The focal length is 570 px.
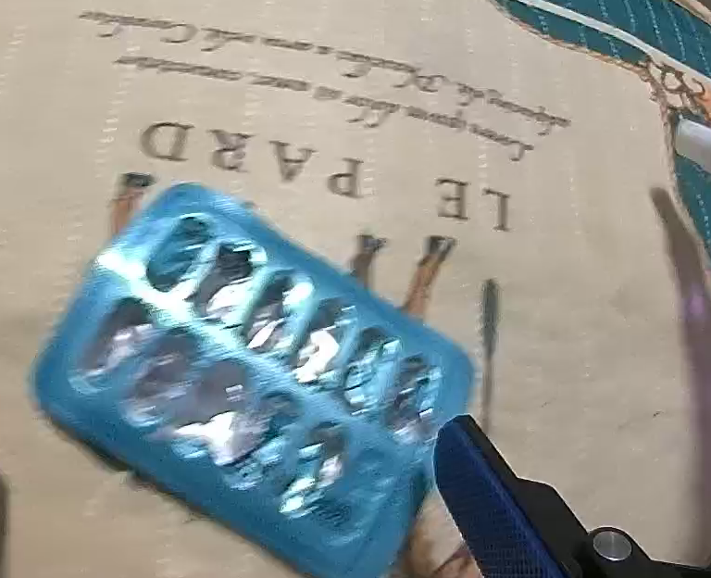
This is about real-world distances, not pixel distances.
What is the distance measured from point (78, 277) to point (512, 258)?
123 millimetres

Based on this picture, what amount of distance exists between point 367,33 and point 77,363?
138mm

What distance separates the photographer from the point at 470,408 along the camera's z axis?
0.152 m

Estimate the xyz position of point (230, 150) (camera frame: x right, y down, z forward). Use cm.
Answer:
(-3.4, -3.8, 15.1)

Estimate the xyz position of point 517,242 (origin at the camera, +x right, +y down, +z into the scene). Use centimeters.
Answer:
(5.1, -1.4, 17.2)

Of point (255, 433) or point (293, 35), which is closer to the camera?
point (255, 433)

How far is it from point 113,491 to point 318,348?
0.193ft

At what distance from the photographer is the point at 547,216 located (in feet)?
0.587

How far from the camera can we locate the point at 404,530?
13.0cm

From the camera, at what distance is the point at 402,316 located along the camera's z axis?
5.76 inches

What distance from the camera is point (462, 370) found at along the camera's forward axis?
148mm

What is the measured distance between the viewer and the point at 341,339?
138mm

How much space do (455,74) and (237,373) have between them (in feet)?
0.414

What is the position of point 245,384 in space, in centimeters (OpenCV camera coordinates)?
(-2.5, 2.2, 12.7)

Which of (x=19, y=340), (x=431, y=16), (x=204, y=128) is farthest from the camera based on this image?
(x=431, y=16)

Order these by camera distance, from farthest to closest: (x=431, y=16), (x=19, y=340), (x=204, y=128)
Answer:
(x=431, y=16), (x=204, y=128), (x=19, y=340)

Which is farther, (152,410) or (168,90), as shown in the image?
(168,90)

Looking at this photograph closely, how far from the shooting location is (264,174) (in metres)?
0.152

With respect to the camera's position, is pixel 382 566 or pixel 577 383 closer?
pixel 382 566

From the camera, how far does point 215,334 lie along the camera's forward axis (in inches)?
5.03

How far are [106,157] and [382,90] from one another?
8.8 centimetres

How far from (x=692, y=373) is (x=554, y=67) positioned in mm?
125

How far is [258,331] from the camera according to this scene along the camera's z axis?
0.432 feet
